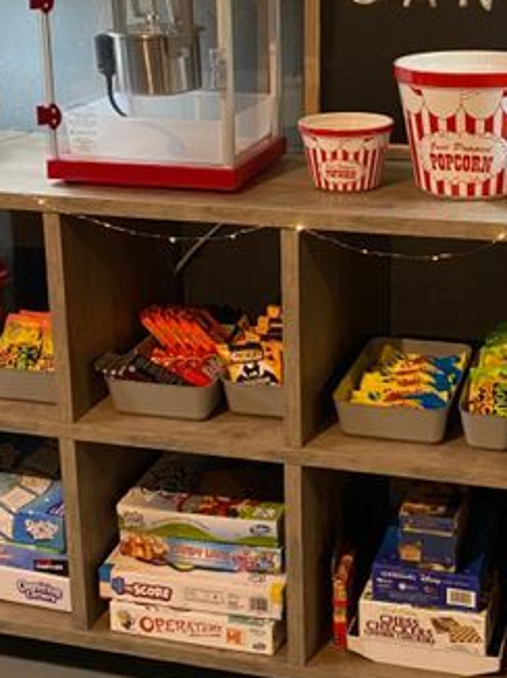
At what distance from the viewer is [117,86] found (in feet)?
6.33

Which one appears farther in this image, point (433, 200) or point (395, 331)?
point (395, 331)

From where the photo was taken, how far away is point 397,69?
5.80 feet

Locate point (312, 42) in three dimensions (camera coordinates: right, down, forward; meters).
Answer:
(0.09, -0.48, 2.05)

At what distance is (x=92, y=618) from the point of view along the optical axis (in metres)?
2.14

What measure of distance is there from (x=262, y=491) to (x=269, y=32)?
0.74m

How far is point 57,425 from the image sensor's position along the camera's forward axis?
2.03 m

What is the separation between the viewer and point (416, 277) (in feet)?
7.06

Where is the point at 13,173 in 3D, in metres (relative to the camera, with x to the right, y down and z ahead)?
(-0.37, -0.26, 2.00)

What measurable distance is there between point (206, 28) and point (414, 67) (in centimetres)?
32

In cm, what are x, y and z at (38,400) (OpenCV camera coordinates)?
(-34, 9, 211)

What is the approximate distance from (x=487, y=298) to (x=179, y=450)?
0.57m

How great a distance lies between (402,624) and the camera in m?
1.96

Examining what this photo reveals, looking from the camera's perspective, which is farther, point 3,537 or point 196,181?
point 3,537

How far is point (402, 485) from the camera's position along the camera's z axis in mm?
2295

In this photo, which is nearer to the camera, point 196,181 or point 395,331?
point 196,181

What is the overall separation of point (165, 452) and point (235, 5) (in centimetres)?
80

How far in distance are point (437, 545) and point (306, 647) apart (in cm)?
26

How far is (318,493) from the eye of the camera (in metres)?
1.99

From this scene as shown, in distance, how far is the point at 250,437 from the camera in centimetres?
194

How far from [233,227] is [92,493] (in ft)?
1.68
